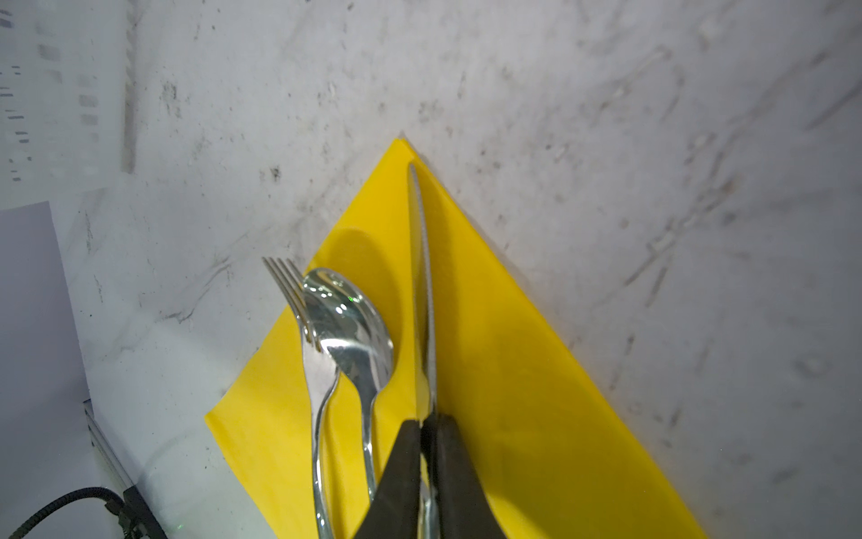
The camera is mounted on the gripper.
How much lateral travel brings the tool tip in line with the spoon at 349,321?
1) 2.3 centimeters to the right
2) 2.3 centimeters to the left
2

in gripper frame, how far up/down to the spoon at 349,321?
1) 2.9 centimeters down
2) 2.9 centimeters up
2

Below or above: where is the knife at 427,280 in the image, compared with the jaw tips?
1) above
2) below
1

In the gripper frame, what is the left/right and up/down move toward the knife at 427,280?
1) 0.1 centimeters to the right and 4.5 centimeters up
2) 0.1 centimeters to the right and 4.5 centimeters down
1

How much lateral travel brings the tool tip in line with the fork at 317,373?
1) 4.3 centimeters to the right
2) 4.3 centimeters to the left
2

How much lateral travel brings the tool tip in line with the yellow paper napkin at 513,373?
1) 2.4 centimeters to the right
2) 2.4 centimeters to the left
1

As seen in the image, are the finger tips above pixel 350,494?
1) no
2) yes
2

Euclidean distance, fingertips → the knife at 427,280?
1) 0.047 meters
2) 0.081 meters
1

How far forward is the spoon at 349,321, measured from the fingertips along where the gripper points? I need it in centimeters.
1.5 centimeters

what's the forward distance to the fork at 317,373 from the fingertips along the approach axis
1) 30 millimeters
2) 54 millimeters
1

